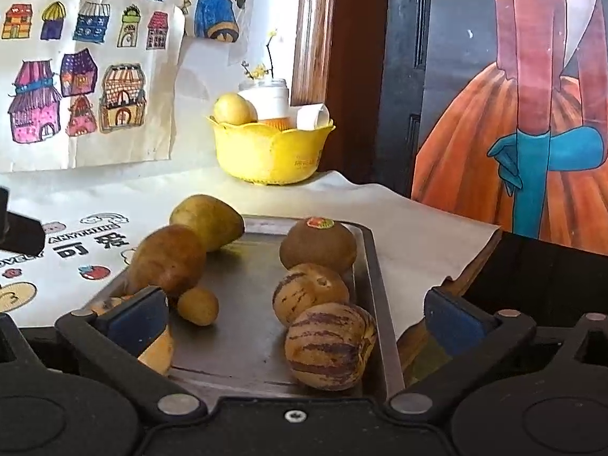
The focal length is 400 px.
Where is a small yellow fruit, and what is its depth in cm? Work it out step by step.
Pixel: (197, 304)
Edge pixels: (179, 296), (218, 315)
Size in pixels = sqrt((218 - 179)**2 + (315 - 296)**2) = 43 px
Actual size ~ 2.9 cm
Distance from the camera = focal length * actual size / size in pixels = 400 * 2.9 / 43 = 27.0 cm
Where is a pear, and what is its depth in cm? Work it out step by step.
Pixel: (209, 221)
Edge pixels: (181, 202), (235, 240)
Size in pixels = sqrt((235 - 181)**2 + (240 - 202)**2) = 66 px
Actual size ~ 6.2 cm
Distance from the camera = focal length * actual size / size in pixels = 400 * 6.2 / 66 = 37.6 cm
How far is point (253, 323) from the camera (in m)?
0.263
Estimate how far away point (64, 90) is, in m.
0.462
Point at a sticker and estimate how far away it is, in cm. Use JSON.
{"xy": [320, 224], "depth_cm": 32.0}
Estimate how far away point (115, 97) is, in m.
0.531
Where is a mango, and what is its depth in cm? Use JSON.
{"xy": [166, 259], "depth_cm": 26.4}
